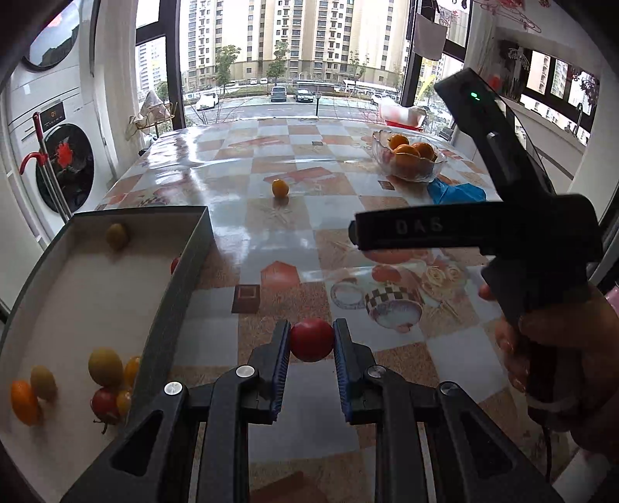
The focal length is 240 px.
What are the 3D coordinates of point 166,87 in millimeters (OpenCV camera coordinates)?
(-1015, -1244, 1086)

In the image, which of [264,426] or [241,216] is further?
[241,216]

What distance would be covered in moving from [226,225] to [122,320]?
0.448 feet

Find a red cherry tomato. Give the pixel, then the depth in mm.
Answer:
(312, 339), 107 mm

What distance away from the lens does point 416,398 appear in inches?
2.61

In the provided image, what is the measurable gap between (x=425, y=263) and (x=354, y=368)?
16.5 cm

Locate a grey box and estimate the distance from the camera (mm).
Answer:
(170, 294), 132 mm

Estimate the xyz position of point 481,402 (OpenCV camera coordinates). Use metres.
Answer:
(0.124, 0.100, 0.119)

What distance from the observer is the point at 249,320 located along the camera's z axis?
0.160m

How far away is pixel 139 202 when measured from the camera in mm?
255

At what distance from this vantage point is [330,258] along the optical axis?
206 millimetres

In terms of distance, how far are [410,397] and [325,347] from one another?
0.052 m

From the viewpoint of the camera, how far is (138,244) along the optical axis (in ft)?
0.649

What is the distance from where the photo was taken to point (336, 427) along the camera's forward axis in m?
0.114

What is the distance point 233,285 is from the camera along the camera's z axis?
0.586ft

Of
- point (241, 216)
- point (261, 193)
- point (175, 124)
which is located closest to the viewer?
point (241, 216)

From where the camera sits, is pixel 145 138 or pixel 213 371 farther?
pixel 145 138

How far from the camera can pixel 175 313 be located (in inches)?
5.45

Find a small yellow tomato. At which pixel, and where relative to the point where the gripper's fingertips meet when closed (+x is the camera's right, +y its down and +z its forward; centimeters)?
(279, 188), offset (-3.6, -12.2, 12.8)

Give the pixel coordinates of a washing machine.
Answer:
[58, 155]

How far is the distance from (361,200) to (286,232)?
0.107 metres
